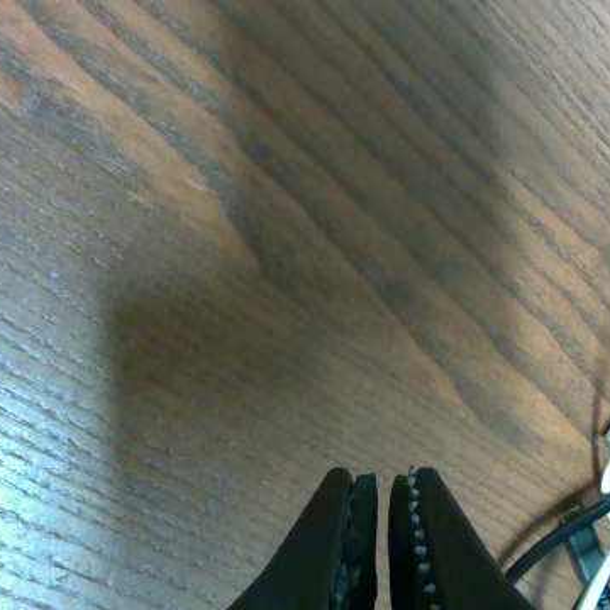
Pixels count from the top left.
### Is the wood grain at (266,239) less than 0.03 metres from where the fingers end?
No.

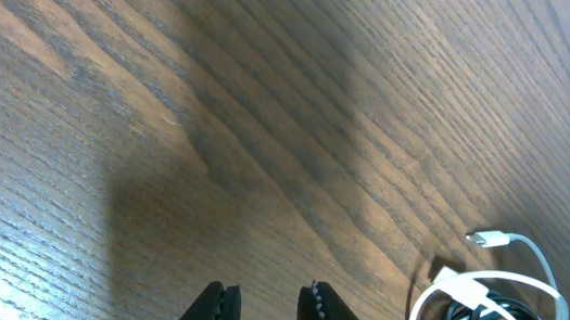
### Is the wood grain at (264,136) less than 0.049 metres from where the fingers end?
No.

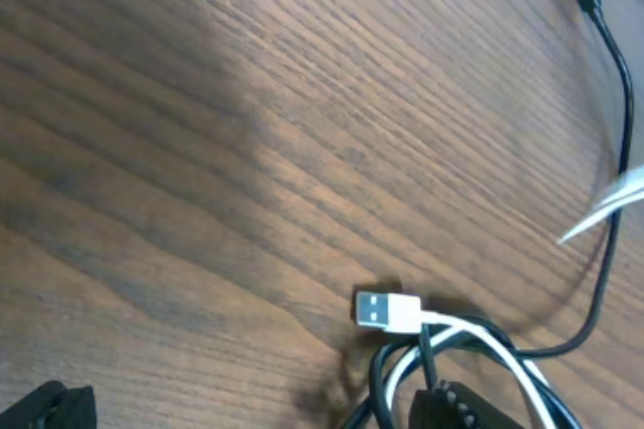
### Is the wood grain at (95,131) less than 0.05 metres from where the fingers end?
No.

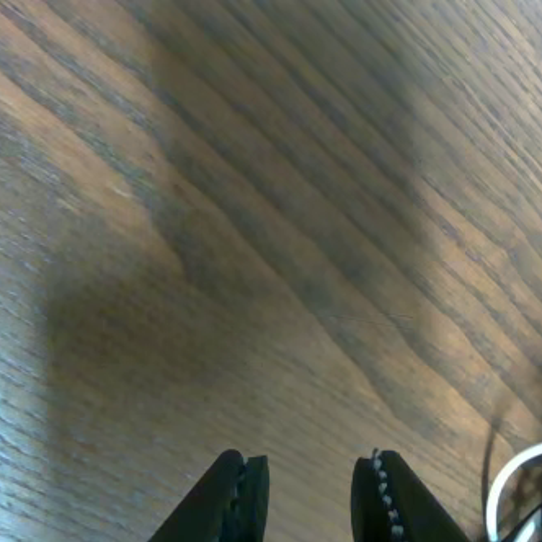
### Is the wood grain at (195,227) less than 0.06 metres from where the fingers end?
No.

